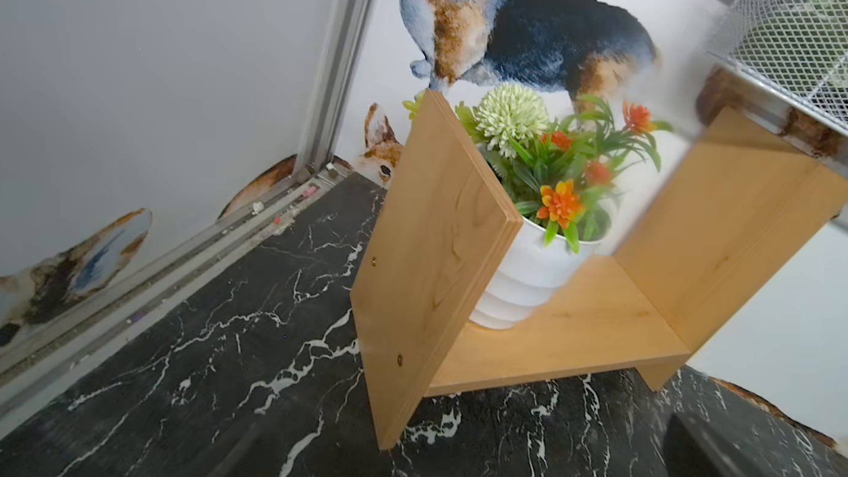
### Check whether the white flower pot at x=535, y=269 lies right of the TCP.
Yes

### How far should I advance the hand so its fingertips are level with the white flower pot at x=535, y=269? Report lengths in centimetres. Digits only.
18.6

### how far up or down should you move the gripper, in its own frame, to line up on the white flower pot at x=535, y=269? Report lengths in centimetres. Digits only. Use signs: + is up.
-8.8

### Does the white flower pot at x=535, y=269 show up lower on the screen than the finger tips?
No

